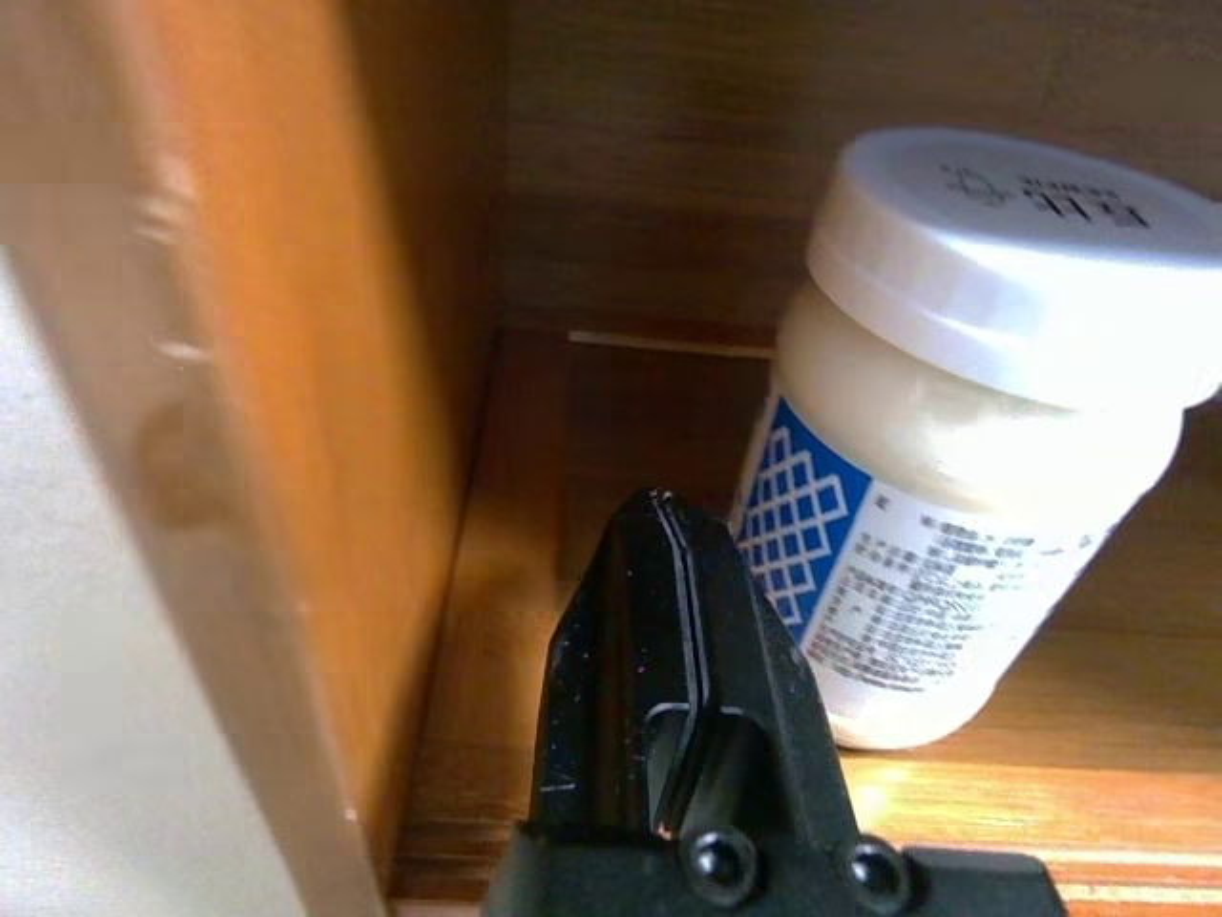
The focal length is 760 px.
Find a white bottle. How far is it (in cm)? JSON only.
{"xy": [995, 358], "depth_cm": 8.6}
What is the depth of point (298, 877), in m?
0.09
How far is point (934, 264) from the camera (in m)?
0.09
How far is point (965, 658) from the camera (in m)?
0.12
